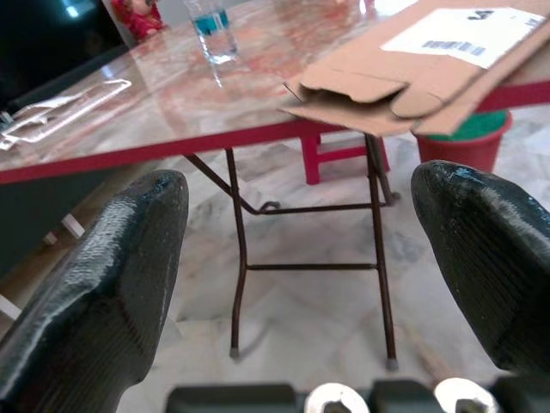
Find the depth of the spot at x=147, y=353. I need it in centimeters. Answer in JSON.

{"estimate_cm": 6.8}

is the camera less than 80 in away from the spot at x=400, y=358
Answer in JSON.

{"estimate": true}

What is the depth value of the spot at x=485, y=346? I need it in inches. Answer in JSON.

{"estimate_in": 2.8}

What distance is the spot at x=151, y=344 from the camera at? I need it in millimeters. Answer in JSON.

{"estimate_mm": 70}

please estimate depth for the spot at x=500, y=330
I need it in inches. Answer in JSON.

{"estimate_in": 2.6}

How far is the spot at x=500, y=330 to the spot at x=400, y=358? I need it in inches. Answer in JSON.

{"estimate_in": 33.3}

